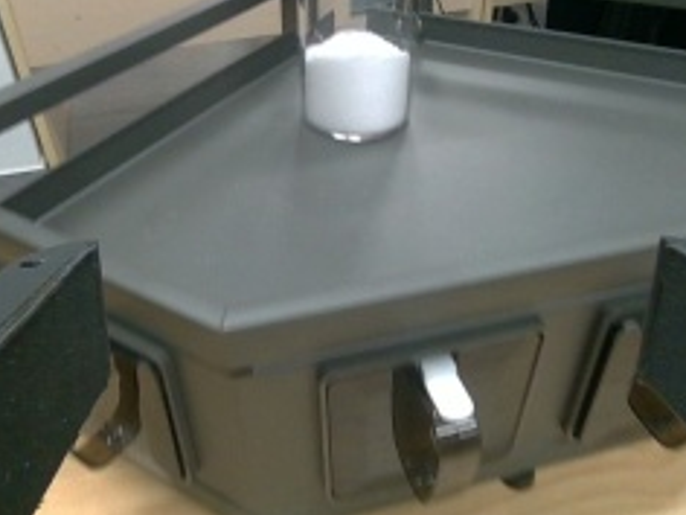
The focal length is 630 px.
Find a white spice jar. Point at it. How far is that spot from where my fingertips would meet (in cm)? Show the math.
Where the fingertips would meet: at (362, 266), depth ~ 11.2 cm
White spice jar: at (358, 30), depth ~ 29.6 cm
Forward = object depth - fingertip depth = 29.6 - 11.2 = 18.4 cm
Right of the fingertips ~ 1.6 cm
Down from the fingertips ~ -10.0 cm
Distance = sqrt(forward**2 + right**2 + down**2) = sqrt(18.4**2 + 1.6**2 + (-10.0)**2) = 21.0 cm
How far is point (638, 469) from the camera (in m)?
0.273
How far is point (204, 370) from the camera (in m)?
0.189
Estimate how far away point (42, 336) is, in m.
0.076
